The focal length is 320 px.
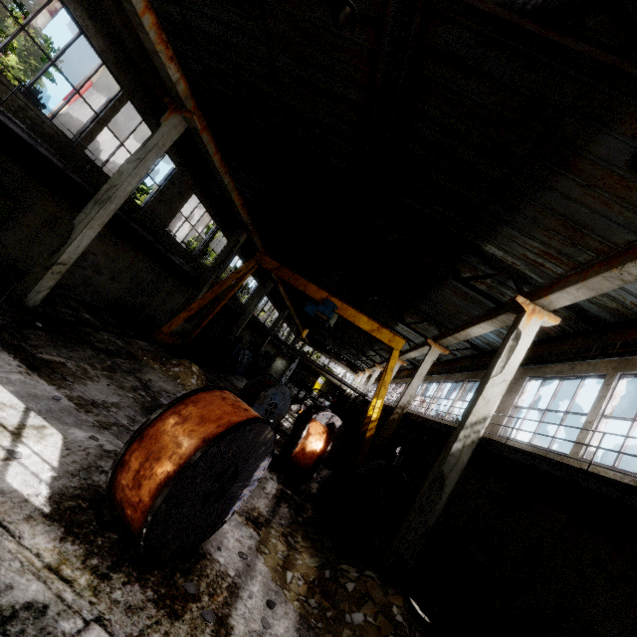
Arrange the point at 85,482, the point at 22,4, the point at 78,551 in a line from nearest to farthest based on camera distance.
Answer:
1. the point at 78,551
2. the point at 85,482
3. the point at 22,4

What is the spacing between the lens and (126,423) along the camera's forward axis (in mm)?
6684

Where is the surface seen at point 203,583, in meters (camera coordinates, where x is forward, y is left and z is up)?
(4.09, 1.48, -3.41)

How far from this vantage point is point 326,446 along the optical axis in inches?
369

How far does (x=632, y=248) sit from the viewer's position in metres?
5.94

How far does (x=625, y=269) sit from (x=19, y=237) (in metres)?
16.9

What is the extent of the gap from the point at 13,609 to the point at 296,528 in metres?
5.26

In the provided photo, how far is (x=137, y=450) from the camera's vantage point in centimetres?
376

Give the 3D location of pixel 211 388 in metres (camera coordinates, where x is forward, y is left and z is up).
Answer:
(4.55, 1.53, -1.00)

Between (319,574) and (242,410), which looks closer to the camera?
(242,410)

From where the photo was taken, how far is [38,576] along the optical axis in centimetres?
299

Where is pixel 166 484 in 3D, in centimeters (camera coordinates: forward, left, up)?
(348, 166, -181)

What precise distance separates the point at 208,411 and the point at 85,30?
12.3 meters

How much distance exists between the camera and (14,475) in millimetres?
3854

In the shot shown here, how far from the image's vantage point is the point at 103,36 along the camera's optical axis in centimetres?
985

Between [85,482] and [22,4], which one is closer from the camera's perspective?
[85,482]

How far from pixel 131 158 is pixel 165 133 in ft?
4.33

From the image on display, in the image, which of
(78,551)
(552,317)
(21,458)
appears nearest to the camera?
(78,551)

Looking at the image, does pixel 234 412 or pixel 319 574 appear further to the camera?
pixel 319 574

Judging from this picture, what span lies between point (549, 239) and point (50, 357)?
12952mm

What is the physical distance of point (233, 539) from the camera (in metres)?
5.29

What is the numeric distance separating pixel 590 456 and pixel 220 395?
31.7 ft

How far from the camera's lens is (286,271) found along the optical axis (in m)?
17.5
